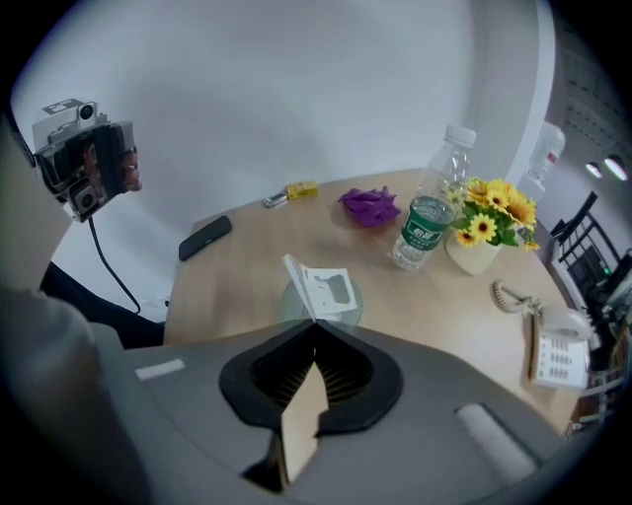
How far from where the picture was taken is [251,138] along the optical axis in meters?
0.322

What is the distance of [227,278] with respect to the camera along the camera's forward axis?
282mm

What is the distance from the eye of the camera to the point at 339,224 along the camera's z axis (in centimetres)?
34.6

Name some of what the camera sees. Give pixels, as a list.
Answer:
- clear cup (292, 306)
- small white card (326, 288)

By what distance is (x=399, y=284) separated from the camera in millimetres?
237

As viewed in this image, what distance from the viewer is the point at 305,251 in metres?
0.306

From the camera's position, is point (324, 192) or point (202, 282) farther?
point (324, 192)

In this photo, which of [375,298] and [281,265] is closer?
[375,298]

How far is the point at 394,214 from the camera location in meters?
0.313

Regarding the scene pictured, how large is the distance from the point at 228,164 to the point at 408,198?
525mm

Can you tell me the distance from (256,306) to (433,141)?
0.836m

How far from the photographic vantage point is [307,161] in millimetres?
416

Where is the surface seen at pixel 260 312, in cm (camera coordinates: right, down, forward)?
(-9.7, 10.8, 23.4)

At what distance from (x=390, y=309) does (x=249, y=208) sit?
45.5 cm

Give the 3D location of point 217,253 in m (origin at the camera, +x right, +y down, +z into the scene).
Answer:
(-0.246, 0.013, 0.329)

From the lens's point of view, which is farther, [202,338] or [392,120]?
[392,120]

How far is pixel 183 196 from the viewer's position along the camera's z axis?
1.167 feet

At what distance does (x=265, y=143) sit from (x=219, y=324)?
440 mm
